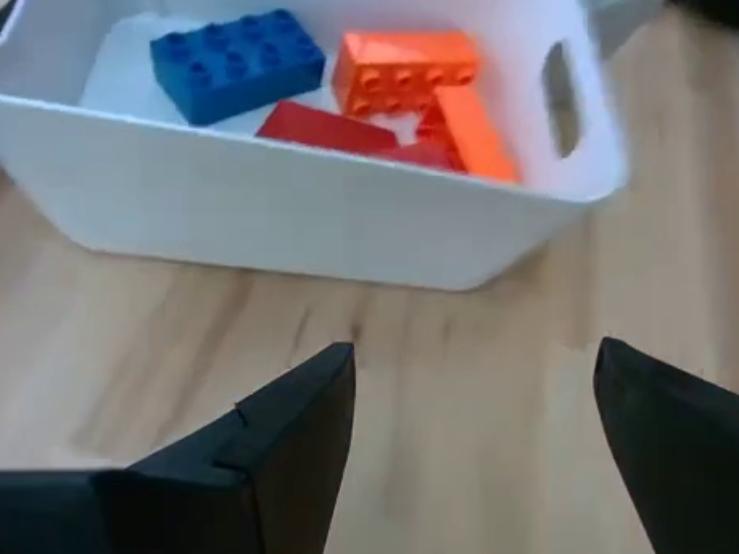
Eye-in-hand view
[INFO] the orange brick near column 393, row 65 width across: 0.035 m
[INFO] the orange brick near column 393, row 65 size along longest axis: 0.067 m
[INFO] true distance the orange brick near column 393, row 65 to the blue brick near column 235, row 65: 0.066 m
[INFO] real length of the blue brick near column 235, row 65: 0.066 m
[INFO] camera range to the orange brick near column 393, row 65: 0.230 m
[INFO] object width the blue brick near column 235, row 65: 0.039 m
